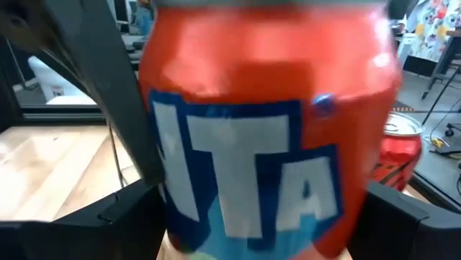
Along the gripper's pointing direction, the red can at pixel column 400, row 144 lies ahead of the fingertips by 64 millimeters.
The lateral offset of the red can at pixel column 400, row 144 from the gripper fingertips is 119 millimeters right.
